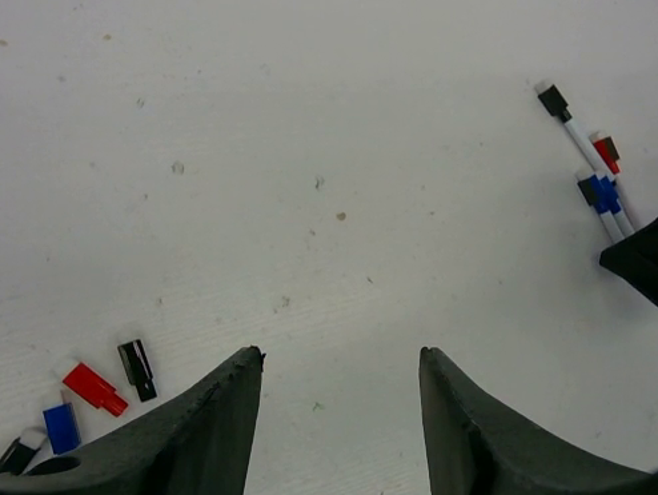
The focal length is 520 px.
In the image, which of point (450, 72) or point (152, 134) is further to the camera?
point (450, 72)

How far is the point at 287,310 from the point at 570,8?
399mm

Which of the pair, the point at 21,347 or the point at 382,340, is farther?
the point at 382,340

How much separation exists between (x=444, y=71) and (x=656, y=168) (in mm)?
236

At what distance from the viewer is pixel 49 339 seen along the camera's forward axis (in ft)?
0.939

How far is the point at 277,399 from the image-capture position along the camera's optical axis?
314mm

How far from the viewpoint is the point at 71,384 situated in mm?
278

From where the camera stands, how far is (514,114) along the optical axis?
0.427 metres

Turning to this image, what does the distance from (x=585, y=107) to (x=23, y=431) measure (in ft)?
1.587

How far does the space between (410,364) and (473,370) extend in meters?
0.050

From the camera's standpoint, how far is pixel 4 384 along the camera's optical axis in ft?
0.902

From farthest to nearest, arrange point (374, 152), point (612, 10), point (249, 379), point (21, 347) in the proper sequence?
point (612, 10) > point (374, 152) > point (21, 347) > point (249, 379)

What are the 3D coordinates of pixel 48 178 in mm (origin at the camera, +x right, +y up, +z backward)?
(-156, 38, -305)

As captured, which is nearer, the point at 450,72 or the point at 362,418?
the point at 362,418

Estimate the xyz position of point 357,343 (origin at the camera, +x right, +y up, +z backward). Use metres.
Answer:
(0.019, -0.063, -0.338)

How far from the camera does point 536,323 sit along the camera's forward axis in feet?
1.269

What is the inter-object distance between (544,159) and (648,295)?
14.1 centimetres

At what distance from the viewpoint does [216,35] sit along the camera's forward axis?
35.8cm

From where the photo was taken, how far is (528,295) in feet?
1.279

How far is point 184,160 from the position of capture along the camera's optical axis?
13.04 inches

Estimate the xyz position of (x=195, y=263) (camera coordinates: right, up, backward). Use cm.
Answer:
(-7.9, -1.0, -31.8)

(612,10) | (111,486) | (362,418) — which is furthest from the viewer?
(612,10)

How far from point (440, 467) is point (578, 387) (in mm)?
338
